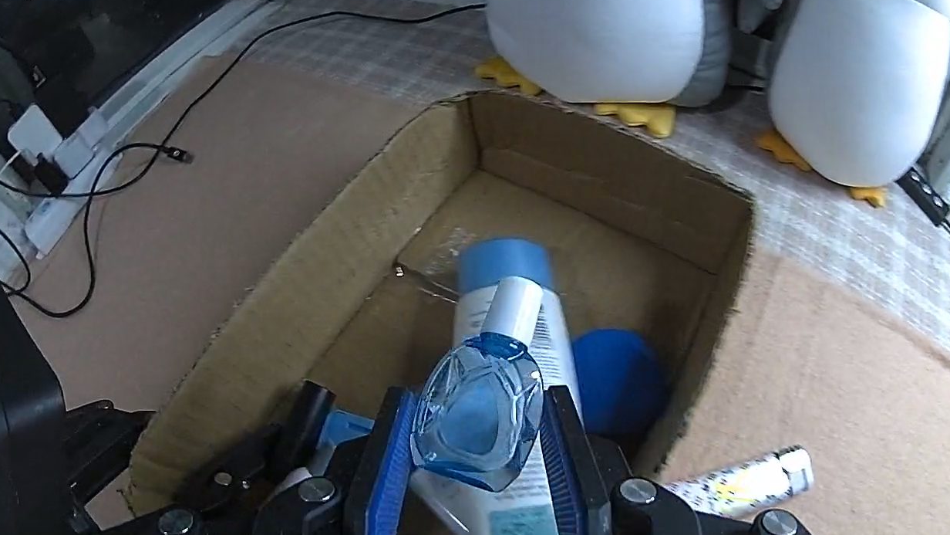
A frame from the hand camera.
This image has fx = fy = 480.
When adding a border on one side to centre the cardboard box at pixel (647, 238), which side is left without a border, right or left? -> Left
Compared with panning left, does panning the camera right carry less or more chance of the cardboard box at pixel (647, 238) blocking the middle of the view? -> More
